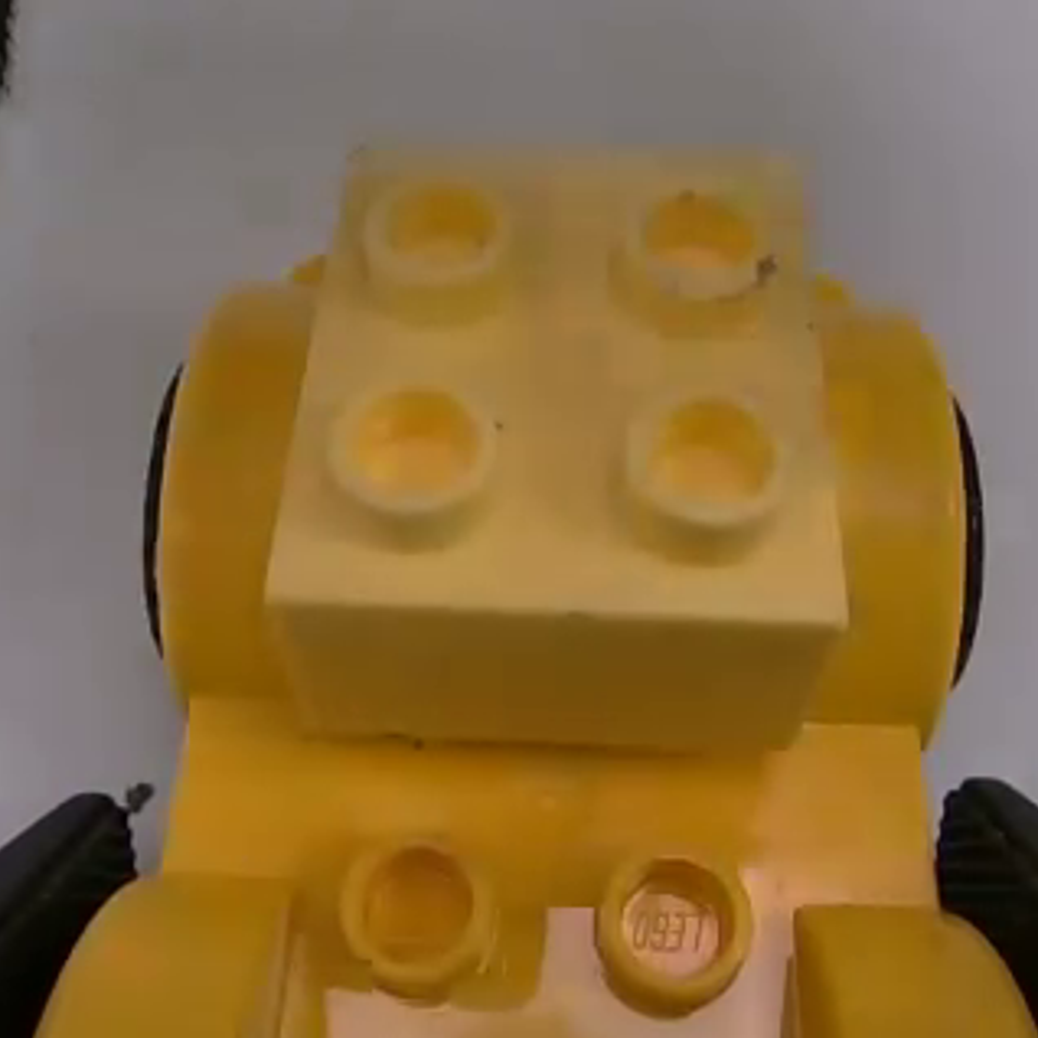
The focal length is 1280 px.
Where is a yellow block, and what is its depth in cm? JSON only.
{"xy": [556, 533], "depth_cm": 7.4}
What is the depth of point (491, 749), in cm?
8.6
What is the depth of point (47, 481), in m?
0.121
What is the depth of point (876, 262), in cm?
14.0
